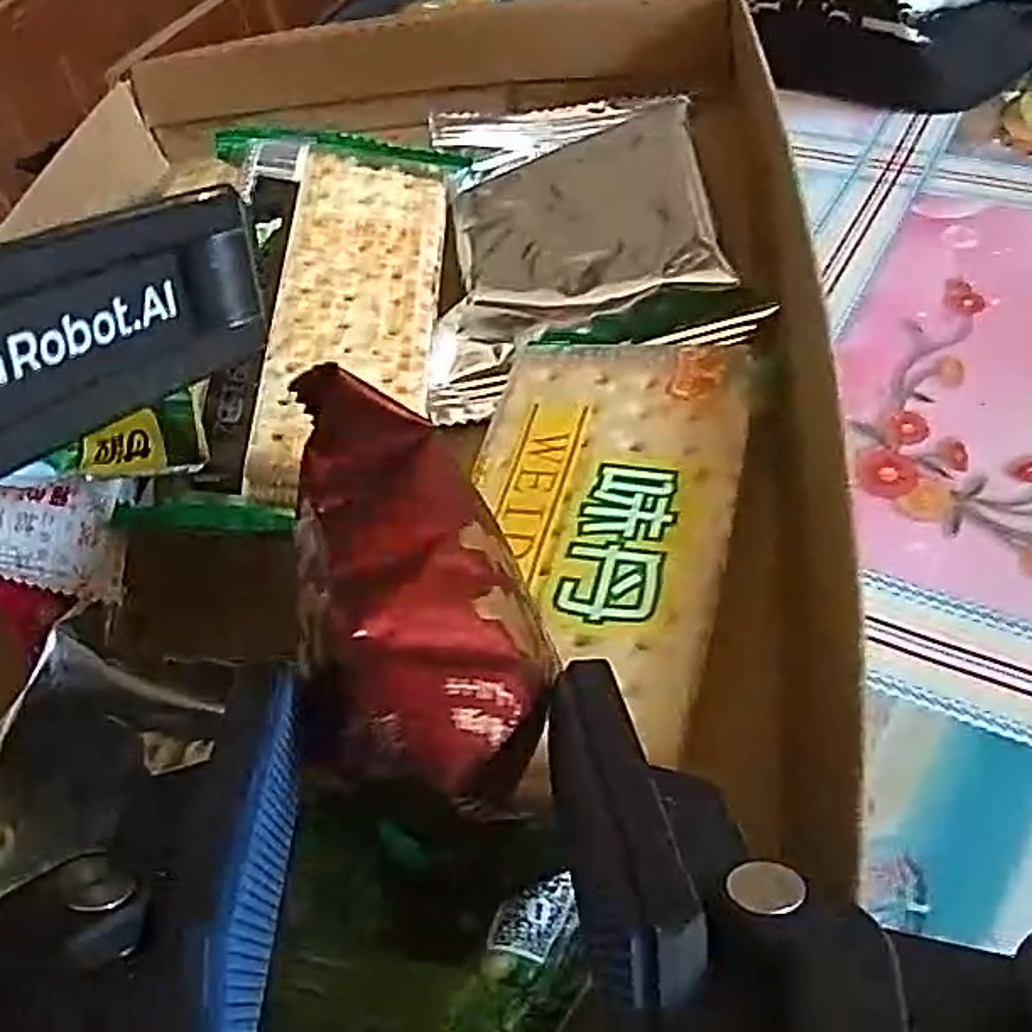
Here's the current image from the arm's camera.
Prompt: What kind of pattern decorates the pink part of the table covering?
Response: Flowers on branches

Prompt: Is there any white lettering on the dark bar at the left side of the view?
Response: Yes, there is.

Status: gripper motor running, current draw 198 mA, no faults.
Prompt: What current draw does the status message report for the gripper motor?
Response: The reported current draw is 198 mA.

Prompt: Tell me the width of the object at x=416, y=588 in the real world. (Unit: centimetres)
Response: 2.6

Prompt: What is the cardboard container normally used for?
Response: It is normally used for holding, storing or carrying things.

